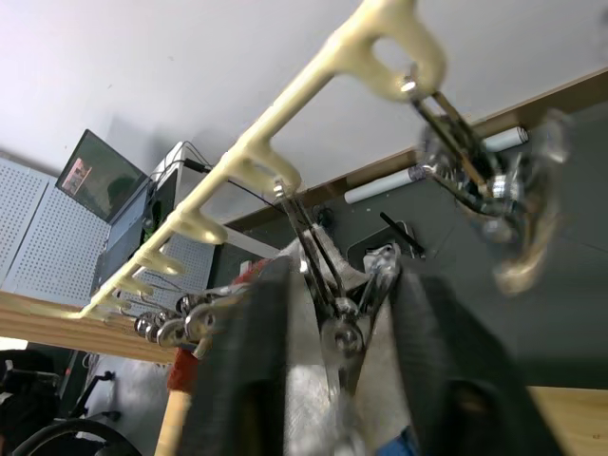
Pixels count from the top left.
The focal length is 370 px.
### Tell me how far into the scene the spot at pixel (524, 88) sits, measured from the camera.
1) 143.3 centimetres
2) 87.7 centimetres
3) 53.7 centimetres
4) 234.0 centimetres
2)

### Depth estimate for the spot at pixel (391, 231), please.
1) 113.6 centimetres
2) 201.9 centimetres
1)

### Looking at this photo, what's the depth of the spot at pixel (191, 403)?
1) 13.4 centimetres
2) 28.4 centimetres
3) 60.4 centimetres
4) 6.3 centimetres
4)

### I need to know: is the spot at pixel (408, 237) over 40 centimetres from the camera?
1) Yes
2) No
1)

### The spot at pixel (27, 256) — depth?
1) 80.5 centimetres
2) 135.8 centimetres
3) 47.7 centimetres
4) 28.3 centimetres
2)

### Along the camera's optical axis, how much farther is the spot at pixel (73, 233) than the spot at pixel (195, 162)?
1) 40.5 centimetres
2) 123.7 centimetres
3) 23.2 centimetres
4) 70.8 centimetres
1)

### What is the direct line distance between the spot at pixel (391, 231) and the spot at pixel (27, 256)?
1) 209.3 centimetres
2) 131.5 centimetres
2)

